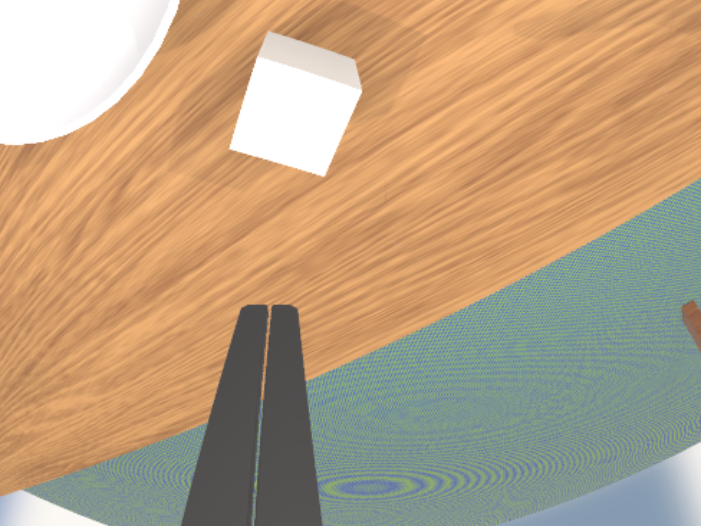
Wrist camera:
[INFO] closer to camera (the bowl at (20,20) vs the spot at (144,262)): the bowl at (20,20)
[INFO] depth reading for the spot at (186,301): 262 mm
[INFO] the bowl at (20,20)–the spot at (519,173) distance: 239 mm
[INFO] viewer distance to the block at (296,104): 149 mm
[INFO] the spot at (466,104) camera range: 189 mm
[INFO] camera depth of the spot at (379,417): 2120 mm
